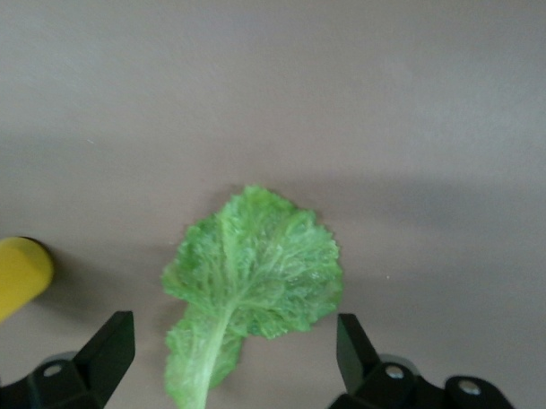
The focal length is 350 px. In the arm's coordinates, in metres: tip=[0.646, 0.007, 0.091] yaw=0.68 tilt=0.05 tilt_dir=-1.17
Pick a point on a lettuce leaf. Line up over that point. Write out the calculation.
Lettuce leaf: pixel (254, 269)
Going straight down, the gripper lands at: (245, 266)
Offset right in the picture ≈ 0.005 m
Offset up in the picture ≈ -0.003 m
Picture right, in the arm's axes = (cos(yaw), sin(yaw)) = (cos(0.68), sin(0.68)) = (0.778, 0.629)
Picture up, in the arm's axes = (-sin(yaw), cos(yaw)) = (-0.629, 0.778)
Move = offset right * picture right + offset up * picture up = 0.005 * (0.778, 0.629) + (-0.003) * (-0.629, 0.778) = (0.006, 0.001) m
New position = tip + move = (0.646, 0.007) + (0.006, 0.001) = (0.652, 0.008) m
Length of the move = sqrt(0.006^2 + 0.001^2) = 0.006 m
Lined up to begin with (within 0.02 m)? 0.006 < 0.02, so yes
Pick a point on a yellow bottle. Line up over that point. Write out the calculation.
Yellow bottle: pixel (13, 269)
Going straight down, the gripper lands at: (245, 266)
Offset right in the picture ≈ -0.149 m
Offset up in the picture ≈ 0.005 m
Picture right, in the arm's axes = (cos(yaw), sin(yaw)) = (cos(0.68), sin(0.68)) = (0.778, 0.629)
Picture up, in the arm's axes = (-sin(yaw), cos(yaw)) = (-0.629, 0.778)
Move = offset right * picture right + offset up * picture up = -0.149 * (0.778, 0.629) + 0.005 * (-0.629, 0.778) = (-0.119, -0.090) m
New position = tip + move = (0.646, 0.007) + (-0.119, -0.090) = (0.527, -0.083) m
Length of the move = sqrt((-0.119)^2 + (-0.090)^2) = 0.149 m
Lined up to begin with (within 0.02 m)? 0.149 >= 0.02, so no
